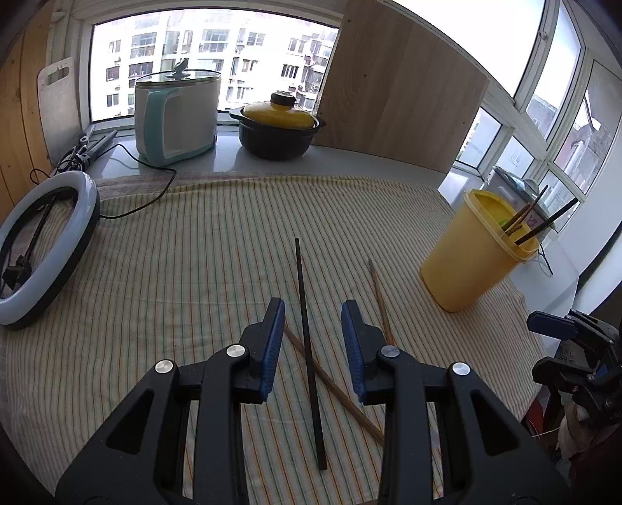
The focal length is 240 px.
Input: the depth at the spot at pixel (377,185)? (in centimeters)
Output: 47.6 cm
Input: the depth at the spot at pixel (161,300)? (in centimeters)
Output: 19.6 cm
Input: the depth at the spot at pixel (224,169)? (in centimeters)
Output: 38.1 cm
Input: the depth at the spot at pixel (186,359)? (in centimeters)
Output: 16.8 cm
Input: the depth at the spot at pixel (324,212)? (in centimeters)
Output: 35.9 cm
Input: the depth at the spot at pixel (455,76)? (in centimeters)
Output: 47.4 cm
